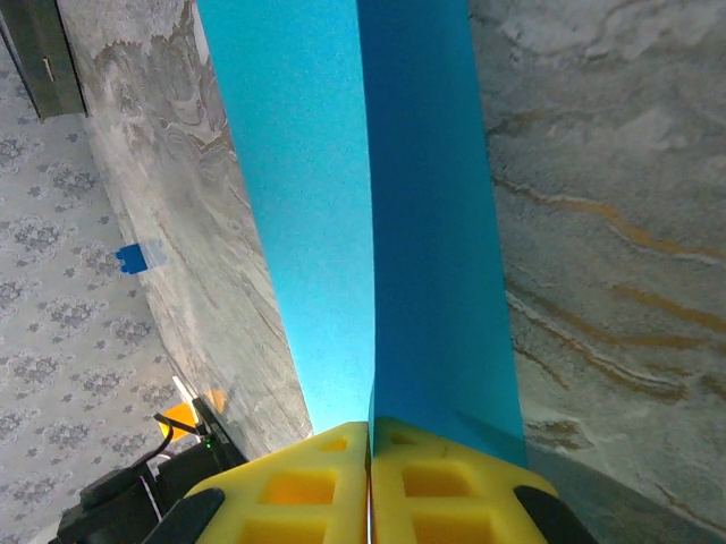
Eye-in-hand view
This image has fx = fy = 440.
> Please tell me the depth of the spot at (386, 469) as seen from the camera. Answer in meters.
0.069 meters, roughly.
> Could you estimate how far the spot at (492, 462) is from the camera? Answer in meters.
Approximately 0.071 meters.
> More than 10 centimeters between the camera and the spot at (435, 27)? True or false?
False.
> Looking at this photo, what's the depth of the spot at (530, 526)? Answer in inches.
The depth is 2.2 inches.
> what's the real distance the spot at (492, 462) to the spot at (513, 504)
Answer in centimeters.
It comes to 1.2 centimeters.
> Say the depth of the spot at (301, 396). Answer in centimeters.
Its depth is about 19.4 centimeters.
